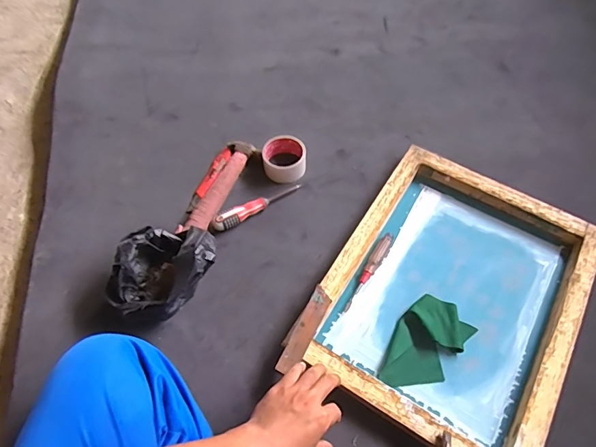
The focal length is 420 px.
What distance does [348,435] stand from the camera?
0.606 meters

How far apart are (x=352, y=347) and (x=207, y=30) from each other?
850 millimetres

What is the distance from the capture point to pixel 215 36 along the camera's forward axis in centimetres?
105.8

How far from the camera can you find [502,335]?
0.676m

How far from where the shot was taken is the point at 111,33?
104.3 centimetres

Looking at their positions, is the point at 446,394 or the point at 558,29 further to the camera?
the point at 558,29

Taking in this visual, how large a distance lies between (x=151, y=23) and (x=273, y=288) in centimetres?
78.5

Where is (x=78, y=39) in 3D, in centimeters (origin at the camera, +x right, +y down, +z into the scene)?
(-52.7, -44.1, 101.5)

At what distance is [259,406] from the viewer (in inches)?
21.31

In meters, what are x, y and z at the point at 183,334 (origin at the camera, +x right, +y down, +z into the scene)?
(-0.185, 0.180, 0.686)

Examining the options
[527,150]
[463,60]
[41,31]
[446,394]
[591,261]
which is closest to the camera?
[446,394]

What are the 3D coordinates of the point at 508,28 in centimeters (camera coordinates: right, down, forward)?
(50.9, -47.3, 102.5)

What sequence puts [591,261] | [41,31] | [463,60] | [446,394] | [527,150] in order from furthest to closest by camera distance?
[41,31]
[463,60]
[527,150]
[591,261]
[446,394]

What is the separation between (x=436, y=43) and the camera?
101.5cm

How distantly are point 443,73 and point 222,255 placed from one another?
0.656m

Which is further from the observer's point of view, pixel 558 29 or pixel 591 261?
pixel 558 29

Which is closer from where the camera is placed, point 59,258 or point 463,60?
point 59,258

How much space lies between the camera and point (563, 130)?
91.0cm

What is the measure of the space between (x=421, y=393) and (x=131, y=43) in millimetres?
997

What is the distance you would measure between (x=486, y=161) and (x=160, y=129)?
0.693 meters

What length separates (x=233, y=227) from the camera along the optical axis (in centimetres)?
77.8

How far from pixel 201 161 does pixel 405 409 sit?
1.919 feet

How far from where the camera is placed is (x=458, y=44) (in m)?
1.014
